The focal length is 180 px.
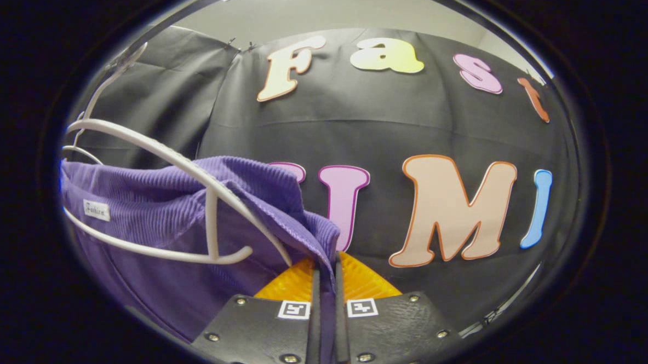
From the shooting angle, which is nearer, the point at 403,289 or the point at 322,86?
the point at 403,289

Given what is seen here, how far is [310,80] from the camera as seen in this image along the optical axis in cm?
47.3

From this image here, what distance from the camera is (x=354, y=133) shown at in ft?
1.32

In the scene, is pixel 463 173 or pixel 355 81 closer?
pixel 463 173

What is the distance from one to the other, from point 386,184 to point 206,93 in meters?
0.78

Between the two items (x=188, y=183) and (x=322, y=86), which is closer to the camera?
(x=188, y=183)

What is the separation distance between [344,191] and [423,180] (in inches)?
6.98

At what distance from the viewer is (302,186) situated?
437 millimetres

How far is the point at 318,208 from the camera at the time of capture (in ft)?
1.37

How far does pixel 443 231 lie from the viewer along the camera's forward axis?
31.4cm

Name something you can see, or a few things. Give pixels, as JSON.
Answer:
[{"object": "garment", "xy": [193, 209]}]

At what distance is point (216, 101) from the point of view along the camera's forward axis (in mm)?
558

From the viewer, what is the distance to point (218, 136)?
53.2 centimetres

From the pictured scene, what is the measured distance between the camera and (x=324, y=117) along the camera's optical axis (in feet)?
1.43

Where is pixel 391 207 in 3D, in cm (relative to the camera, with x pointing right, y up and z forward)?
(14.9, -6.4, 35.9)

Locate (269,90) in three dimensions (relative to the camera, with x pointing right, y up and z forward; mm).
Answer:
(-196, 368, 520)

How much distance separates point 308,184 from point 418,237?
0.992 feet

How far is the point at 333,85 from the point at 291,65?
0.23m
